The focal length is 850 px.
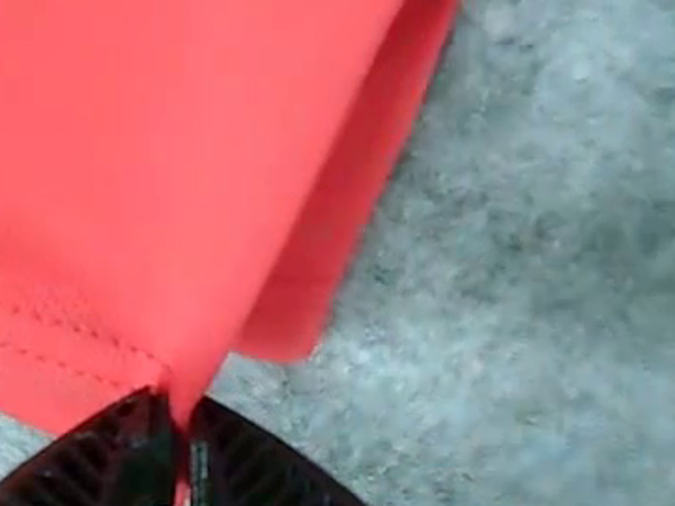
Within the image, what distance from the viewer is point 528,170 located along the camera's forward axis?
134 mm

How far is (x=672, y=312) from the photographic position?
14.5 centimetres

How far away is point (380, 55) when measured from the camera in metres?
0.124

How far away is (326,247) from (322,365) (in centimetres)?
2.8

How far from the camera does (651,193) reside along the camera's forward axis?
13.4 centimetres

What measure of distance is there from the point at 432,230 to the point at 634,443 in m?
0.058

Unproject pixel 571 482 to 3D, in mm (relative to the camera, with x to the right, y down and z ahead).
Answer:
(44, 44, 168)

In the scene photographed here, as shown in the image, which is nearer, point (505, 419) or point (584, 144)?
point (584, 144)

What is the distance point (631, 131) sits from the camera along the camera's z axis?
0.129 metres

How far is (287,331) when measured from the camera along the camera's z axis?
0.501ft

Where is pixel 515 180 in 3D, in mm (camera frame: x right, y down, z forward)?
(27, -11, 135)

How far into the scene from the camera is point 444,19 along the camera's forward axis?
12.2 cm

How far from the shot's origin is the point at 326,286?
0.146 meters

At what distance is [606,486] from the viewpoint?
0.548 ft

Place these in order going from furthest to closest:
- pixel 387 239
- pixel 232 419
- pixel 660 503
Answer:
pixel 660 503 → pixel 387 239 → pixel 232 419

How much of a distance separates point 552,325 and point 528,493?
0.041 m

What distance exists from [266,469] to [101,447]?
23 mm

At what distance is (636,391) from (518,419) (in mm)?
20

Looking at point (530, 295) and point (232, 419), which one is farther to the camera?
point (530, 295)

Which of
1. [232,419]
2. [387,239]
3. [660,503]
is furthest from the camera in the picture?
[660,503]

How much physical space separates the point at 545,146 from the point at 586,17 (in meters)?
0.019

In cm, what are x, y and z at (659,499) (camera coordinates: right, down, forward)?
(6.0, 4.7, 16.7)
